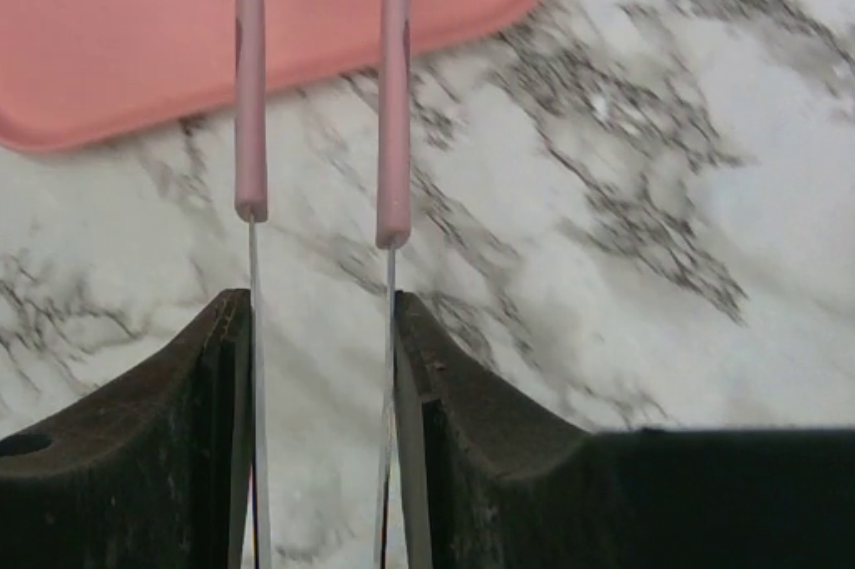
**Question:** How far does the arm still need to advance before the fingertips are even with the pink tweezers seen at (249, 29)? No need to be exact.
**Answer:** Around 0.04 metres to go.

